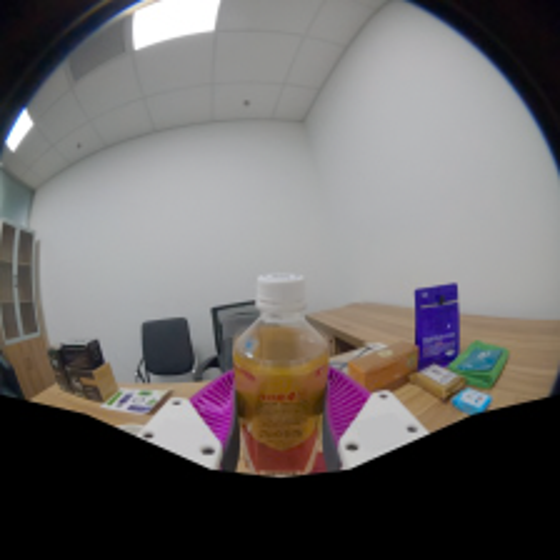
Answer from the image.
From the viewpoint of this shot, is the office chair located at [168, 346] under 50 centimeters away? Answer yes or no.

no

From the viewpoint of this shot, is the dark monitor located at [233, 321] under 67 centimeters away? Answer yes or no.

no

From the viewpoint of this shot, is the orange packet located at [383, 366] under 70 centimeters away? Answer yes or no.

yes

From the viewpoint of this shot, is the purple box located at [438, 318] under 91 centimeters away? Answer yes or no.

yes

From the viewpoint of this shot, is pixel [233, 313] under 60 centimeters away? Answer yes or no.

no

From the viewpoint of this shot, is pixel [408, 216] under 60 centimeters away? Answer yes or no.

no

